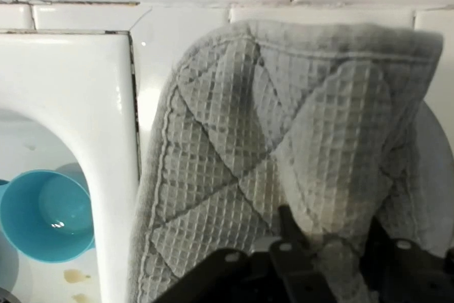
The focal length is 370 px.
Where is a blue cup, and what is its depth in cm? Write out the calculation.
Location: (41, 201)
Edges: (29, 171), (48, 262)
Size in pixels = sqrt((48 - 29)^2 + (262 - 171)^2) = 93 px
Physical size: about 9.4 cm
Distance = focal length * physical size / size in pixels = 370 * 9.4 / 93 = 37.4 cm
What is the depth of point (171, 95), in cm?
16.2
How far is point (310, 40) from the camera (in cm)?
12.1
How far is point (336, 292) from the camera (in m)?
0.145
